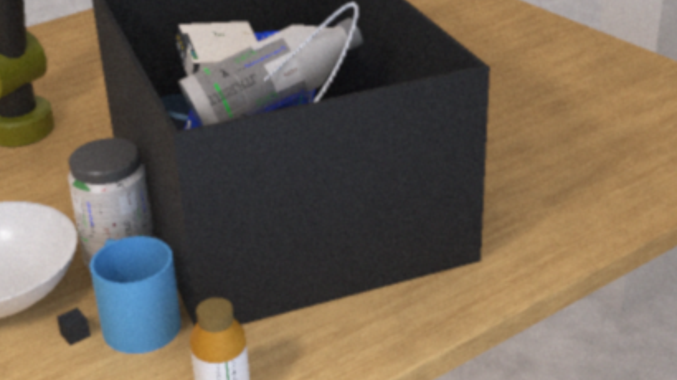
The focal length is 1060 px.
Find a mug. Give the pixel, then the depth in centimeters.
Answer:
(139, 304), 96.2 centimeters

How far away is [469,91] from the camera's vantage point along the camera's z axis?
0.988 metres

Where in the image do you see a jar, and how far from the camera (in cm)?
(108, 194), 103.1 cm

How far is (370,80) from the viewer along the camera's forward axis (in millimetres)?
1262

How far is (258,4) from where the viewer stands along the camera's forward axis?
1.299 metres

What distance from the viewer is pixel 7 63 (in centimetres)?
127.4

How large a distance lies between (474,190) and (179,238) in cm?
29.1

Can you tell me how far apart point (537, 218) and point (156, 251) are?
41.7 centimetres

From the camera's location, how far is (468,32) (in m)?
1.580

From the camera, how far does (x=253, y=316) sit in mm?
1023

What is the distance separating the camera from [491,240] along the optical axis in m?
1.131

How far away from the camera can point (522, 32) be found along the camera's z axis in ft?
5.161

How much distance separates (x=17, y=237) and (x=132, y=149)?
0.582ft

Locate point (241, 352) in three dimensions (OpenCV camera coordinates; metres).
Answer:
(-0.082, 0.138, 0.902)

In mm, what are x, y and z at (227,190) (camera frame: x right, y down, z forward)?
(-99, 1, 940)

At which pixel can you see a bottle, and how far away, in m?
(220, 359), 0.889 m
